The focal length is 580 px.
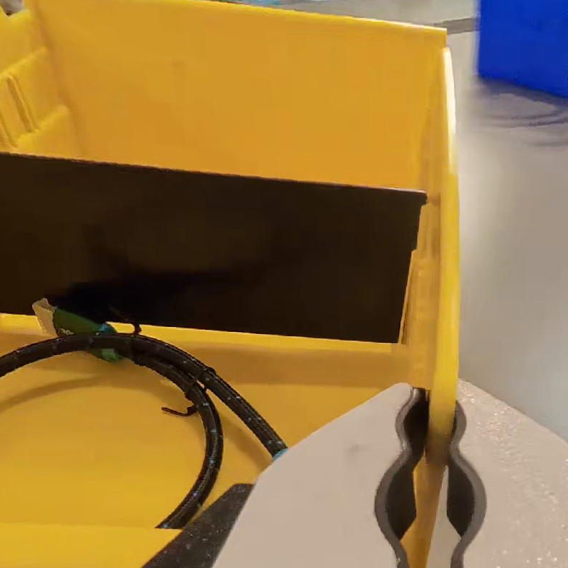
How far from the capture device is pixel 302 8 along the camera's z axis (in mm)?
869

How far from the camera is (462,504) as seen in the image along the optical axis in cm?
9.0

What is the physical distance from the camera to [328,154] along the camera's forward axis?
13.78 inches

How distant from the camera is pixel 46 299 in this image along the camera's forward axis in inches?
11.11

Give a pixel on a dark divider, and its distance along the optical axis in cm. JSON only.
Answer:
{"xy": [157, 242], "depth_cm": 25.9}

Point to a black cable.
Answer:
(60, 416)

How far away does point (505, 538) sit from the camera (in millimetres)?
72

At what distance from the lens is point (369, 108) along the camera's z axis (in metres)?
0.334
